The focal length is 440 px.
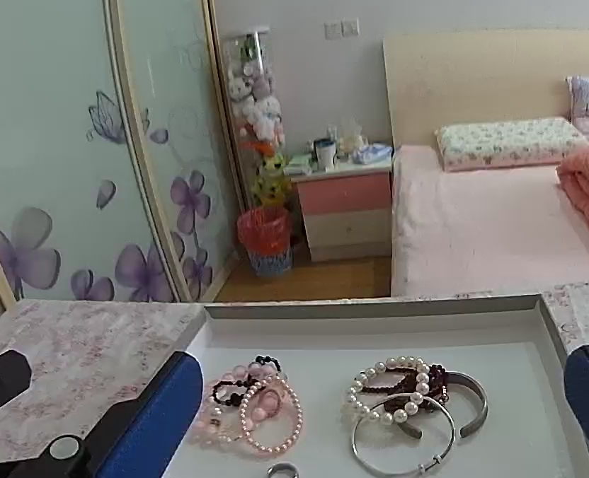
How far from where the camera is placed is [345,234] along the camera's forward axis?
6.831 ft

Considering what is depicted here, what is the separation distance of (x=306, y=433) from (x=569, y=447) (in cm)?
18.6

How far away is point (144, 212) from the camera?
5.359ft

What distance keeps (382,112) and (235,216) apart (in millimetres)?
964

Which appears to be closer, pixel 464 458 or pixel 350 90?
pixel 464 458

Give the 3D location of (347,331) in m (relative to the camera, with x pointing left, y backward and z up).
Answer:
(-0.048, -0.395, -0.085)

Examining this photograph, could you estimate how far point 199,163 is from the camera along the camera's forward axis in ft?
6.693

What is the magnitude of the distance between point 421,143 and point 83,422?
6.704ft

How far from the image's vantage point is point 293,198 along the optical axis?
2208 mm

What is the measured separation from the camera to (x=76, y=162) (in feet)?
4.180

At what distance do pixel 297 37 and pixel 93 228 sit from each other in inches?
55.66

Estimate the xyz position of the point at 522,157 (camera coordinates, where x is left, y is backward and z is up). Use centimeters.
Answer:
(-91.7, -158.1, 33.6)

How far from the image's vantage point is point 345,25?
79.25 inches

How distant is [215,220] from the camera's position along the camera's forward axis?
216.8 cm

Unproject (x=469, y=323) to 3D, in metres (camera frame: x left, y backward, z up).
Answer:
(-0.151, -0.356, -0.076)

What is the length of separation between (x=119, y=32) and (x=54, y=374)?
1368 mm

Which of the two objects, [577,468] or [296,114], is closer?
[577,468]

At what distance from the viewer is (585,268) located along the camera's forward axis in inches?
35.51

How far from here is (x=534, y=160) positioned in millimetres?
1567

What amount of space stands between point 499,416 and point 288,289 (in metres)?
1.741

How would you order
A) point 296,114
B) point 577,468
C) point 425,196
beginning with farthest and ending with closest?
point 296,114 → point 425,196 → point 577,468

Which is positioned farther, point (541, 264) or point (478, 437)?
point (541, 264)

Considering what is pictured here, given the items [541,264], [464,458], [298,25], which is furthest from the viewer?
[298,25]
